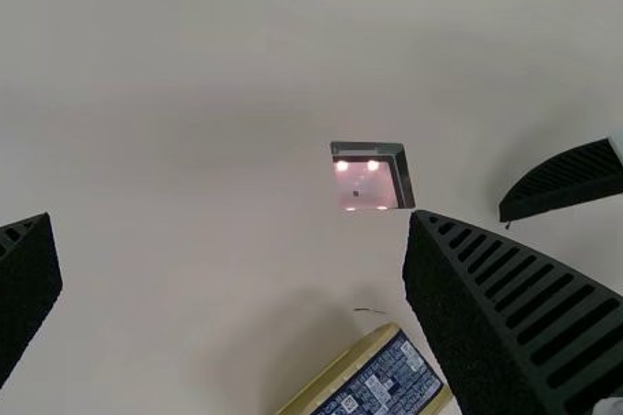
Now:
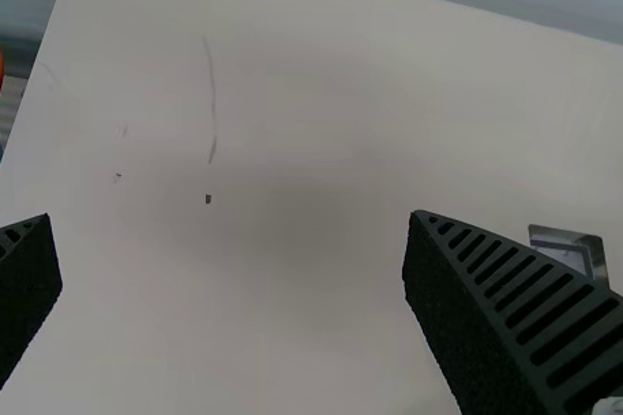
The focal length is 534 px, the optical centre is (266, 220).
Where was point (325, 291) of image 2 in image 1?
[117, 248]
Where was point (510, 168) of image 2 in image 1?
[310, 85]
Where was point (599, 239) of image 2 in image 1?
[400, 146]
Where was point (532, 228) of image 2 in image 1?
[336, 145]
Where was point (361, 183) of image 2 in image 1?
[148, 123]
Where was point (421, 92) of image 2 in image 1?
[208, 12]
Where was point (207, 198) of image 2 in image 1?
out of view
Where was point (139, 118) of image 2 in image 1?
out of view
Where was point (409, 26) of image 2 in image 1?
out of view
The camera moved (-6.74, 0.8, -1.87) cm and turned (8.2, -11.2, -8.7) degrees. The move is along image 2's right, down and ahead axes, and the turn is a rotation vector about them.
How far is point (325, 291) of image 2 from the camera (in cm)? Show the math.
Match in image 1: (117, 248)
Lens distortion: small
Corrected for the turn = (117, 248) rotated by (-8.2, 11.2, 8.7) degrees = (215, 309)
Parallax in x = 215 − 325 = -110 px
Pixels from centre = 215 − 266 = -51 px
Depth = (focal length × move right − pixels from centre × move ahead) ÷ parallax = (534 × (-6.74) − (-51) × (-1.87)) ÷ (-110) = (-3599.16 − 95.37) ÷ (-110) = -3694.53 ÷ (-110) = 33.6 cm
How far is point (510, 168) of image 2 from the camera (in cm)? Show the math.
Match in image 1: (310, 85)
Lens distortion: small
Corrected for the turn = (310, 85) rotated by (-8.2, 11.2, 8.7) degrees = (430, 177)
Parallax in x = 430 − 510 = -80 px
Pixels from centre = 430 − 266 = 164 px
Depth = (focal length × move right − pixels from centre × move ahead) ÷ parallax = (534 × (-6.74) − 164 × (-1.87)) ÷ (-80) = (-3599.16 − (-306.68)) ÷ (-80) = -3292.48 ÷ (-80) = 41.2 cm
